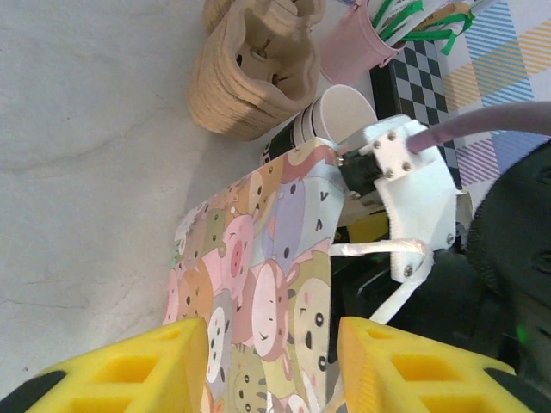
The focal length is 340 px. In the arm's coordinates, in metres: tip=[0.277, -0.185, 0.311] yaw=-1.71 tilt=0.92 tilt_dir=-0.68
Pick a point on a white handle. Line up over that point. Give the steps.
White handle: pixel (379, 249)
Where the gripper would land: (103, 317)
Offset right in the picture: about 0.078 m
Offset up in the picture: about 0.034 m
Picture right, in the arm's axes = (cos(yaw), sin(yaw)) = (cos(-1.71), sin(-1.71)) = (-0.139, -0.990)
Picture up, in the arm's axes = (-sin(yaw), cos(yaw)) = (0.990, -0.139)
Move = offset right * picture right + offset up * picture up = 0.078 * (-0.139, -0.990) + 0.034 * (0.990, -0.139) = (0.023, -0.082) m
Goal = tip + move = (0.277, -0.185) + (0.023, -0.082) = (0.300, -0.267) m
Distance to move = sqrt(0.023^2 + (-0.082)^2) = 0.085 m
Lined up to begin with (within 0.02 m)? 0.085 >= 0.02, so no
